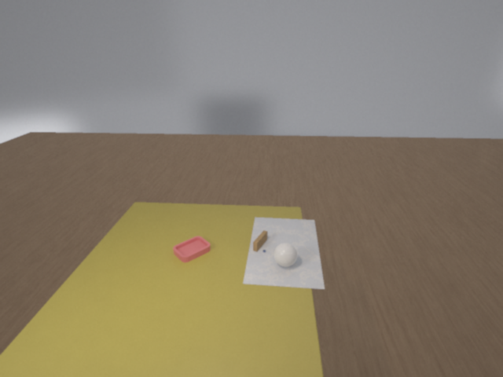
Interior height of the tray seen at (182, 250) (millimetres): 12
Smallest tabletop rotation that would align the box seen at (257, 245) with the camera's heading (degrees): 28
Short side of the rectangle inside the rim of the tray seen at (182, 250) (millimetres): 66
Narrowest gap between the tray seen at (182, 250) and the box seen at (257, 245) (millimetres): 145
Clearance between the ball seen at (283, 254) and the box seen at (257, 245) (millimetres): 71
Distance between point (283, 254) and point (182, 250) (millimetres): 340
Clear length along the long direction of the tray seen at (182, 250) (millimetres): 93
